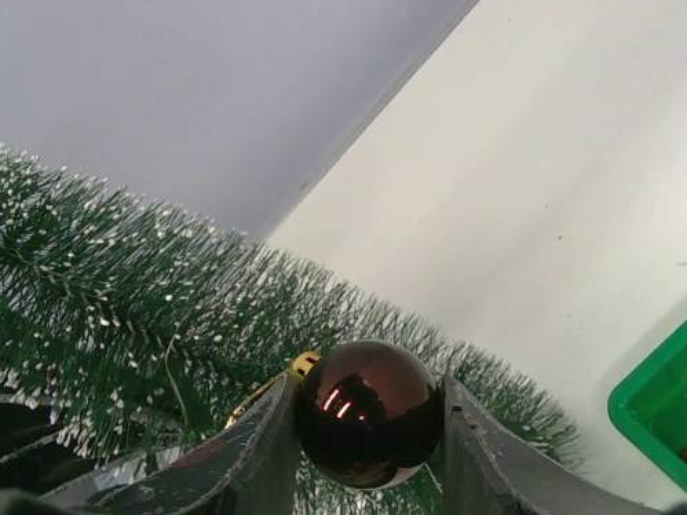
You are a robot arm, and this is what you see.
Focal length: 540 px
### If the tree should be pushed toward the dark red bauble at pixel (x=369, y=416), do the fingers go on its left or right side in the camera image?
Left

### Which direction, right or left from the camera's perspective, does the dark red bauble travel if someone pushes it directly toward the tree?
Left

